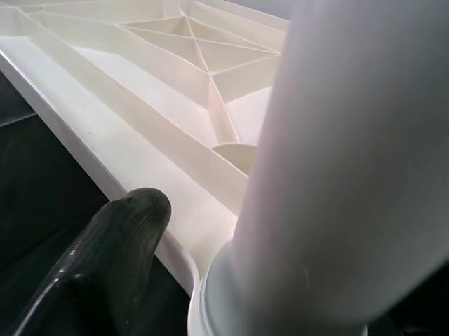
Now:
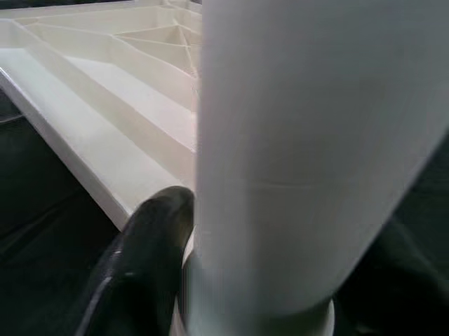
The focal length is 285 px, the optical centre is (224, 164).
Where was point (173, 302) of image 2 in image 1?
on the gripper
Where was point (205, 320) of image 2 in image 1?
out of view
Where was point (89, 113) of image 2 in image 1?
[97, 125]
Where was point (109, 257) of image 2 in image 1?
on the gripper
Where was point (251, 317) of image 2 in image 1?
out of view
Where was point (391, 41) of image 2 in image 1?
out of view
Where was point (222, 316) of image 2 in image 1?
out of view
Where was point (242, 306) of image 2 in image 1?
out of view
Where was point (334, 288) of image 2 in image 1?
on the gripper
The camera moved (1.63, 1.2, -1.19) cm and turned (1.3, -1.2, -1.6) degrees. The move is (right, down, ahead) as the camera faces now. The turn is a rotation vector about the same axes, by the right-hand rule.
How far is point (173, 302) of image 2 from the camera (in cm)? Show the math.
Same point in image 1: it moves with the camera, so can't triangulate
Depth ~ 6.5 cm
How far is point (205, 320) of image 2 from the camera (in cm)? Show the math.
Same point in image 1: out of view, so can't triangulate
Depth ~ 6.6 cm
